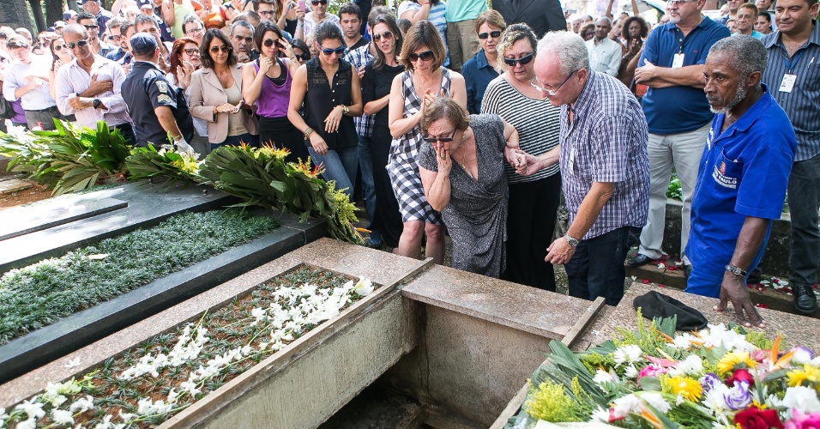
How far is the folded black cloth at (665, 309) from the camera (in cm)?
259.6
